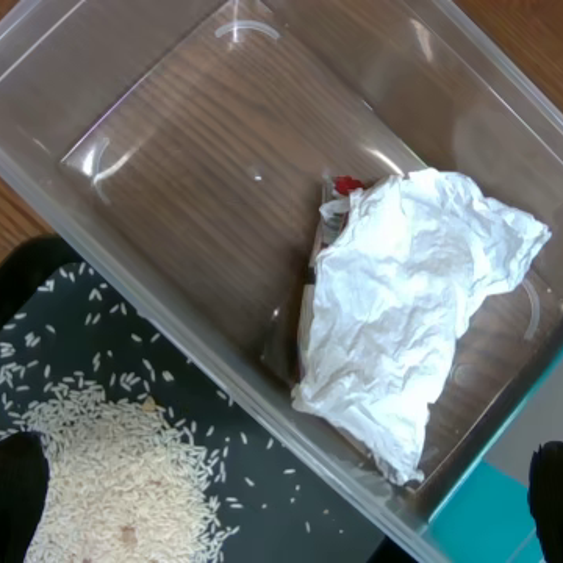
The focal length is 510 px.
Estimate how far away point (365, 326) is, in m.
0.253
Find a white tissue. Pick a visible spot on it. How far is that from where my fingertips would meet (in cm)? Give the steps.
Where the fingertips would meet: at (285, 462), depth ≈ 9.5 cm
White tissue: at (437, 247), depth ≈ 27.6 cm
Forward = object depth - fingertip depth = 27.6 - 9.5 = 18.1 cm
Right of the fingertips ≈ 8.1 cm
Down from the fingertips ≈ -5.3 cm
Distance = √(forward² + right² + down²) = √(18.1² + 8.1² + (-5.3)²) = 20.5 cm
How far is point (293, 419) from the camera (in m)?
0.220
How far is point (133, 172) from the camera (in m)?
0.295
